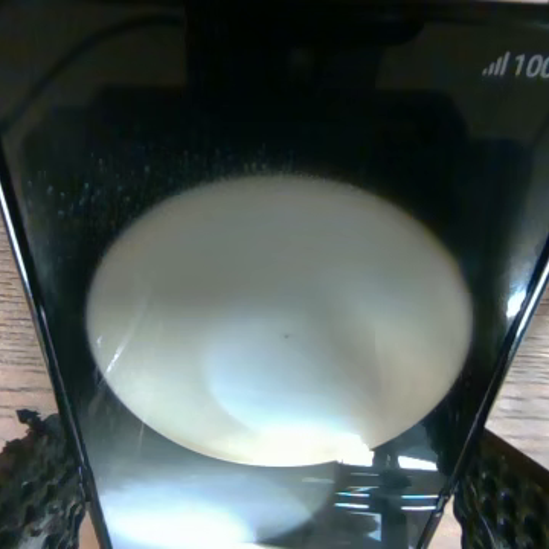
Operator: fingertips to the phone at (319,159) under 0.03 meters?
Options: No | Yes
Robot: No
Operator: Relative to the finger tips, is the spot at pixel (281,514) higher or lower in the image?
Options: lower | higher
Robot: lower
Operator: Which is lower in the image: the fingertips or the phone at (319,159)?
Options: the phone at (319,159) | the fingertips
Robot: the fingertips
